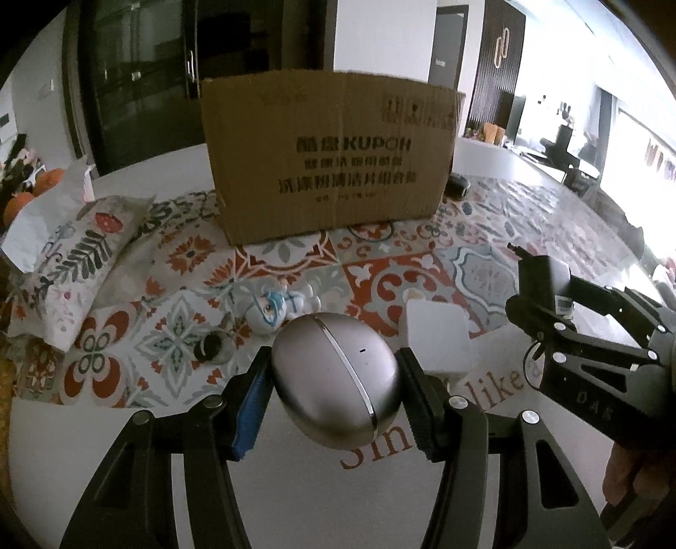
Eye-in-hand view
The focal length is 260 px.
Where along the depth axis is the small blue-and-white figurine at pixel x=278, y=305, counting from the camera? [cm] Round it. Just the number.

16

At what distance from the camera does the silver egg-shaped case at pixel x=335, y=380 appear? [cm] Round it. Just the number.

9

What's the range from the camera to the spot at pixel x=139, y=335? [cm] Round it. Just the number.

16

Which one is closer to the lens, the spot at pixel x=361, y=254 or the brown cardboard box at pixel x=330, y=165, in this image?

brown cardboard box at pixel x=330, y=165

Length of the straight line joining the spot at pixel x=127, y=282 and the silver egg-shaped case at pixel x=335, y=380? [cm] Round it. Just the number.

23

